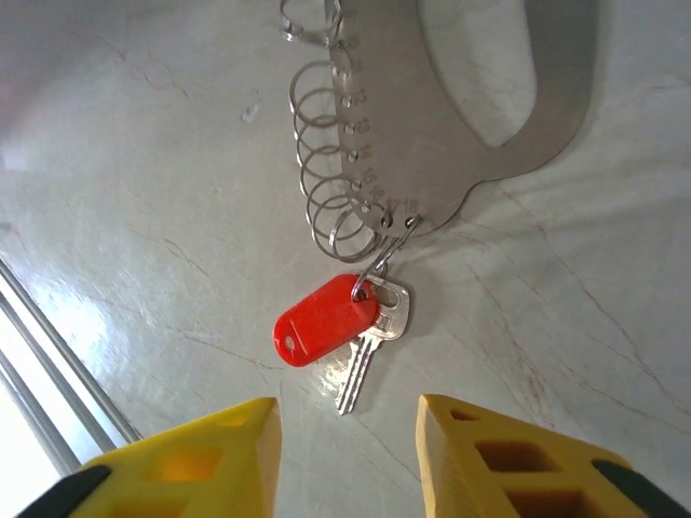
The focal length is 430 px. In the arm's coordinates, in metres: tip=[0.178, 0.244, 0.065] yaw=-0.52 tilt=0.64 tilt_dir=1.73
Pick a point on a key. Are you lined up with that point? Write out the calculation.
Key: pixel (367, 348)
Where the gripper would land, going straight down: (418, 365)
Error right in the image ≈ -0.018 m
Error up in the image ≈ 0.005 m
Image right, in the arm's axes = (cos(yaw), sin(yaw)) = (cos(-0.52), sin(-0.52)) = (0.868, -0.497)
Image up, in the arm's axes = (-sin(yaw), cos(yaw)) = (0.497, 0.868)
Move = error right × image right + error up × image up = -0.018 × (0.868, -0.497) + 0.005 × (0.497, 0.868) = (-0.013, 0.013) m
New position = tip + move = (0.178, 0.244) + (-0.013, 0.013) = (0.165, 0.257) m
Distance to move = √((-0.013)² + 0.013²) = 0.018 m
Lined up (within 0.02 m)? 0.018 < 0.02, so yes
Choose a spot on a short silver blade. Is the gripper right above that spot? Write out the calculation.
Short silver blade: pixel (361, 372)
Where the gripper would land, going straight down: (418, 365)
Error right in the image ≈ -0.021 m
Error up in the image ≈ -0.004 m
Image right, in the arm's axes = (cos(yaw), sin(yaw)) = (cos(-0.52), sin(-0.52)) = (0.868, -0.497)
Image up, in the arm's axes = (-sin(yaw), cos(yaw)) = (0.497, 0.868)
Move = error right × image right + error up × image up = -0.021 × (0.868, -0.497) + (-0.004) × (0.497, 0.868) = (-0.020, 0.007) m
New position = tip + move = (0.178, 0.244) + (-0.020, 0.007) = (0.158, 0.251) m
Distance to move = √((-0.020)² + 0.007²) = 0.021 m
Lined up (within 0.02 m)? 0.021 ≥ 0.02, so no
